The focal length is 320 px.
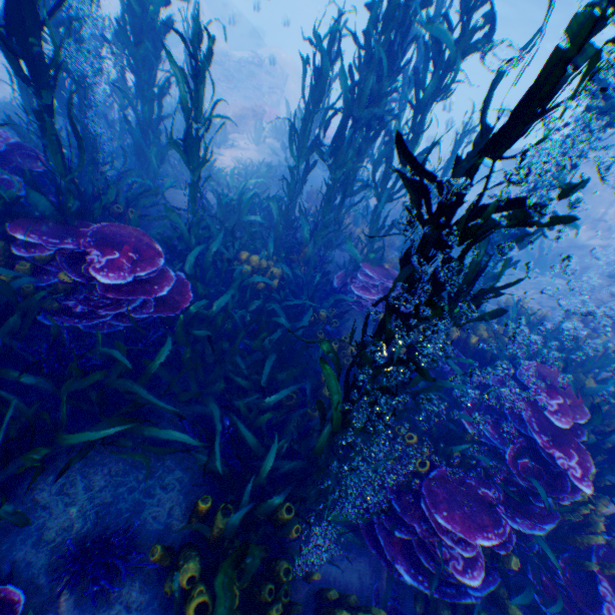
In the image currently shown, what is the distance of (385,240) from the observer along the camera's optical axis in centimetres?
951

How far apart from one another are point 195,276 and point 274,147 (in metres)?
9.49

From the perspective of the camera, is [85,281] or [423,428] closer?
[85,281]

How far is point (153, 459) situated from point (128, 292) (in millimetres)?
1818

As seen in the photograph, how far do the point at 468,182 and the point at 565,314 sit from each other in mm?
7820

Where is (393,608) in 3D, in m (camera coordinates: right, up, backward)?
(0.92, -3.24, -3.44)

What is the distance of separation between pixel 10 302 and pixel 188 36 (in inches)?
302

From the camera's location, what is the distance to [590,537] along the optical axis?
135 inches

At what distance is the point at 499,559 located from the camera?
11.1 ft

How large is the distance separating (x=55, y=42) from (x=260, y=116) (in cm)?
1118

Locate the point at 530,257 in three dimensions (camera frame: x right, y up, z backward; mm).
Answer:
(7791, 1734, -11178)

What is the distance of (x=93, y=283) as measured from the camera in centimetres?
386

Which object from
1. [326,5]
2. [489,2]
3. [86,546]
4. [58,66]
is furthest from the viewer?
[326,5]

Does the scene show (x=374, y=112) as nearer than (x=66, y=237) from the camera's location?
No

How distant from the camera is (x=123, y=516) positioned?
2.89 m

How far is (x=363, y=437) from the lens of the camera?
12.2 feet

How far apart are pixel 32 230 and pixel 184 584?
3.59m

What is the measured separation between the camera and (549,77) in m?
1.25

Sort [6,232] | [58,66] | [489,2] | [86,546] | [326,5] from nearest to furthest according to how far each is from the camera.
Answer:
[86,546]
[58,66]
[6,232]
[489,2]
[326,5]

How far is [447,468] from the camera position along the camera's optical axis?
370 centimetres

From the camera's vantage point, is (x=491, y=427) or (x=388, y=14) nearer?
(x=491, y=427)

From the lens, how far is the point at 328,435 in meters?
2.85

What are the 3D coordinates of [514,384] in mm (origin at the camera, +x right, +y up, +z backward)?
(2892, -1071, -4471)
